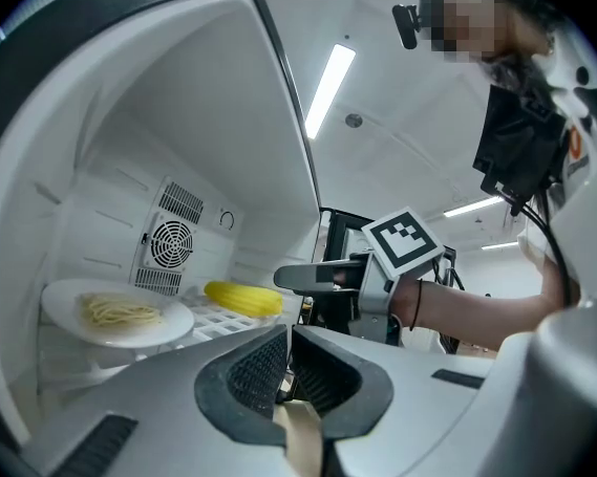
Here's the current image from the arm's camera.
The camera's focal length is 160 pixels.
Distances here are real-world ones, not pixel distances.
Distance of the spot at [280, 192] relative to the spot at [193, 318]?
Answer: 24.2 centimetres
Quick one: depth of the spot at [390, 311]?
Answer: 14.0 centimetres
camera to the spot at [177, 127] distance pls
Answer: 14.1 centimetres
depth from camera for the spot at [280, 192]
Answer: 28.8 centimetres
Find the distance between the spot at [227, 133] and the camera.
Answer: 16.0 centimetres
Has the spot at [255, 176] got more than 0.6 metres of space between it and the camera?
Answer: no
